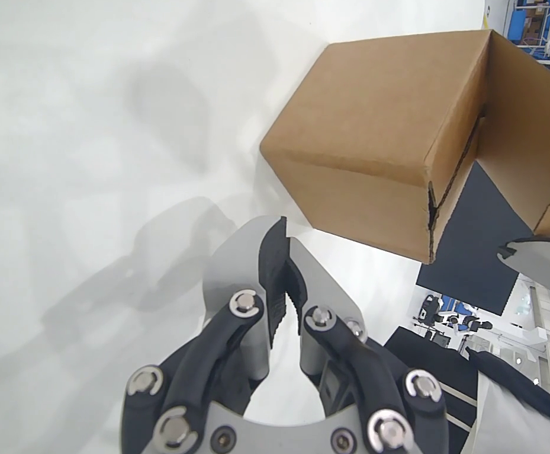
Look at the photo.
Of the surface at (x=278, y=277) and the surface at (x=359, y=349), which has the smaller depth? Answer in JSON. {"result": "surface at (x=359, y=349)"}
The surface at (x=132, y=147) vs the surface at (x=466, y=297), which is nearer the lens? Answer in JSON. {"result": "surface at (x=132, y=147)"}
The surface at (x=511, y=387): less than 1200 mm from camera? Answer in JSON. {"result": true}
Is it the surface at (x=176, y=21) or the surface at (x=340, y=366) that's farther from the camera? Answer in JSON. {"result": "surface at (x=176, y=21)"}
Tell me how far it is between the surface at (x=511, y=387) and the surface at (x=340, y=366). Measure in millimeters. Answer in JSON. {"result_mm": 816}
What is the Euclidean distance between the surface at (x=278, y=277) and the surface at (x=132, y=147) in millimeters? Answer in JSON. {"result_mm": 67}
What is the true 3D distance from the surface at (x=466, y=297) to the surface at (x=359, y=349) in millimeters? Answer in JSON. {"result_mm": 1179}
